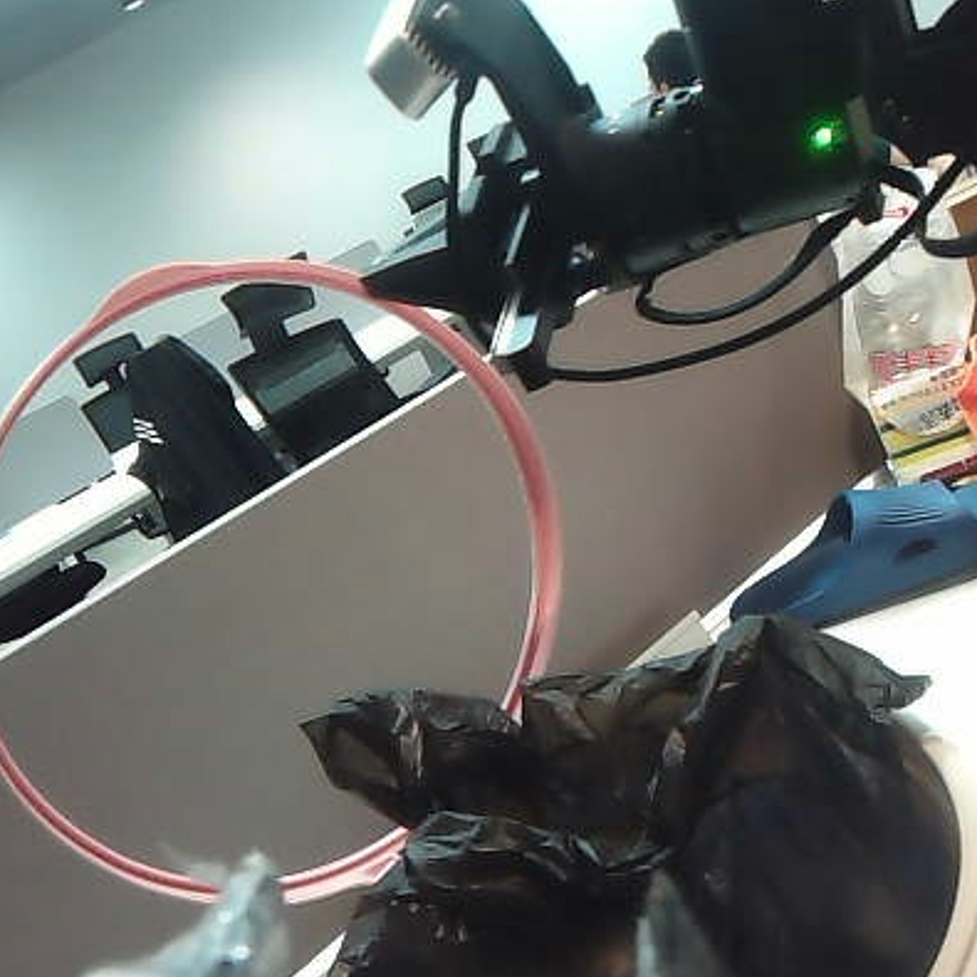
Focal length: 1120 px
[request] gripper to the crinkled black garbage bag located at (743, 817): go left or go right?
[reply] right
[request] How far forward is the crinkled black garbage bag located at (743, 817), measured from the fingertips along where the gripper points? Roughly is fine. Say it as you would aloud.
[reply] sixteen centimetres
